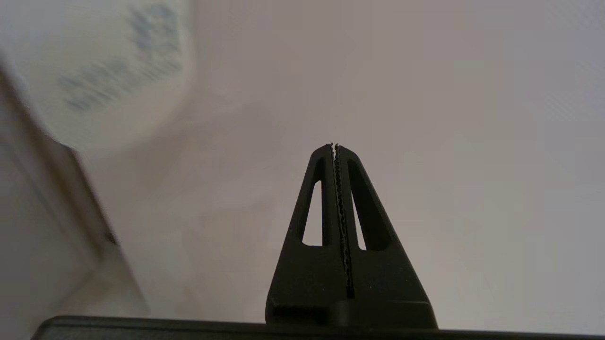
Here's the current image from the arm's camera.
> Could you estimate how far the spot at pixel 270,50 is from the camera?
Around 0.235 metres
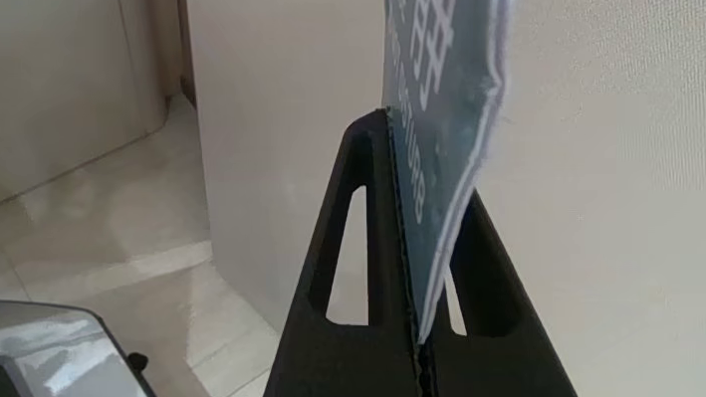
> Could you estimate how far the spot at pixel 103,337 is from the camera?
Around 0.716 metres
